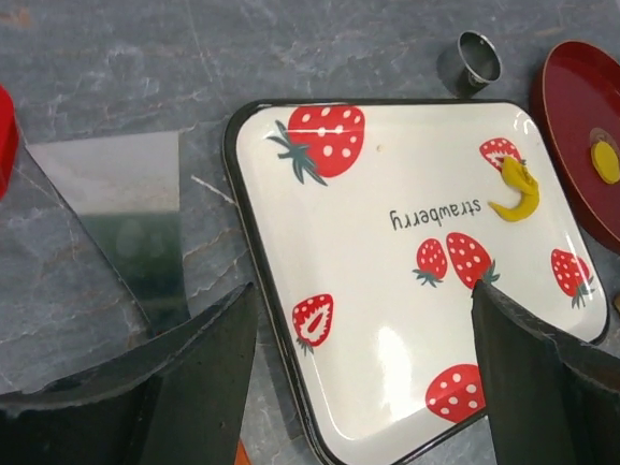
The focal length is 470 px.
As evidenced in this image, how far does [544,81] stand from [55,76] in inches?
19.88

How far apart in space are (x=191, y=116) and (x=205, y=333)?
251mm

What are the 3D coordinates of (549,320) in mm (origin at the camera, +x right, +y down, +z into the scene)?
(227, 84, 413)

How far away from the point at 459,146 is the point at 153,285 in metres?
0.300

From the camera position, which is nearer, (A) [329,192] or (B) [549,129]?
(A) [329,192]

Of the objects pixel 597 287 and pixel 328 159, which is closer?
pixel 328 159

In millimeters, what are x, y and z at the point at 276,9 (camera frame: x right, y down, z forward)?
(-26, -184, 391)

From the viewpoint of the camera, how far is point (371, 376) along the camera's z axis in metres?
0.318

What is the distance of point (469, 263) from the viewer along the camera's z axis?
1.282 feet

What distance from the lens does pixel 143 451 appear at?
76mm

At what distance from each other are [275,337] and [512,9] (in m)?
0.521

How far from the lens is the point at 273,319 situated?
0.964 ft

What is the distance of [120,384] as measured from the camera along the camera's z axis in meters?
0.078

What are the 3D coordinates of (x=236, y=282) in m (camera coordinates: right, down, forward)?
(-0.045, 0.032, 0.305)

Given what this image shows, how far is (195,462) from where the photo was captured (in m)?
0.097

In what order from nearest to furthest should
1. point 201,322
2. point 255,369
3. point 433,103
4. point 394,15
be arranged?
1. point 201,322
2. point 255,369
3. point 433,103
4. point 394,15

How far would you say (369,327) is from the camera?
1.081ft

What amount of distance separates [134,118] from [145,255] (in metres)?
0.090

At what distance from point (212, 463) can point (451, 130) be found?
1.296 feet

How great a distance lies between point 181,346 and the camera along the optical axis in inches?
3.86

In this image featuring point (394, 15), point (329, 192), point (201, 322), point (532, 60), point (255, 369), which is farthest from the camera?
point (532, 60)

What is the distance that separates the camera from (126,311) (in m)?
0.274

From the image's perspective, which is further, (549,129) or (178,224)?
(549,129)
